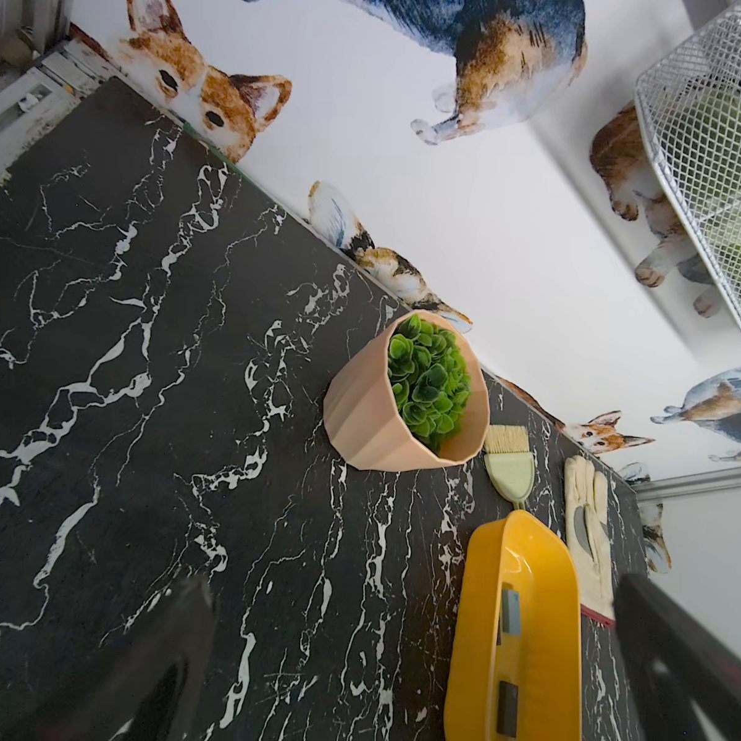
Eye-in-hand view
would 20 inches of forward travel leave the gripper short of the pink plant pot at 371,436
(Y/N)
N

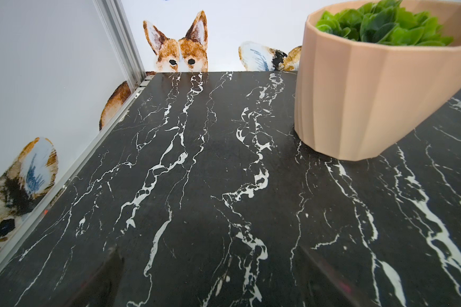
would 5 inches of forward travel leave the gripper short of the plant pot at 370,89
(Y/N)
N

